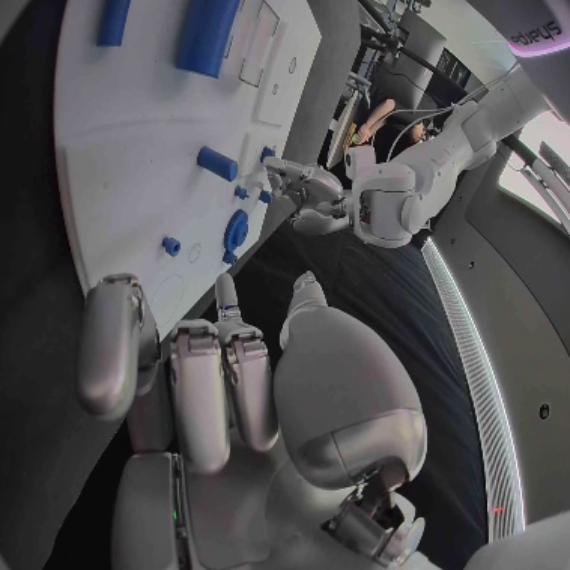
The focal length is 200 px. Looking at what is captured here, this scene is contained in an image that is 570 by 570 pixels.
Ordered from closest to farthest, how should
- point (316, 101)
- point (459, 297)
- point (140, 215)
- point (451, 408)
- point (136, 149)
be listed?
point (136, 149) < point (140, 215) < point (316, 101) < point (451, 408) < point (459, 297)

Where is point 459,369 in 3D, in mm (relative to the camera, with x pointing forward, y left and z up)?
(1181, -1362, -502)

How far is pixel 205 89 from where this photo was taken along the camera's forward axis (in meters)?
0.139

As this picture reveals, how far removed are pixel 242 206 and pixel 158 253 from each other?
188 millimetres

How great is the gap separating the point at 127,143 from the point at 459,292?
255.1cm

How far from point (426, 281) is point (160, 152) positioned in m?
2.445

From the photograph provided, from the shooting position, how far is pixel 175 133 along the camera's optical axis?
125 millimetres

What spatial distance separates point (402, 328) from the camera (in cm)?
121.7

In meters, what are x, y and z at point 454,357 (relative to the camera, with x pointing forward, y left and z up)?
(1.254, -1.368, -0.442)

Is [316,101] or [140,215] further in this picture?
[316,101]

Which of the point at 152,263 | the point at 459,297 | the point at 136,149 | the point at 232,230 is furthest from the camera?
the point at 459,297

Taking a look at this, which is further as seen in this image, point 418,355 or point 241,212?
point 418,355

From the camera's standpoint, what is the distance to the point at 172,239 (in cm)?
16.4

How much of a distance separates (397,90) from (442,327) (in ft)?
5.225

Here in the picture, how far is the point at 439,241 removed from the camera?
2.492 metres

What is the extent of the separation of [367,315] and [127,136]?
1250 mm

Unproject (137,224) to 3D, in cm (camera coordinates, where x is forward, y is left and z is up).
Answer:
(12.7, 11.0, 3.8)

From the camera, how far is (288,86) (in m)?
0.254

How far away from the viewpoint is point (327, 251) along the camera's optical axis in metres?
1.432

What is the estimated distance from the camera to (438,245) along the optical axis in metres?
2.481

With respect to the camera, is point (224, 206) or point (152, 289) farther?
point (224, 206)

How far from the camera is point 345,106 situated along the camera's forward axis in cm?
151.8

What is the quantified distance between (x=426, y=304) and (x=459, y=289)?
2.205ft
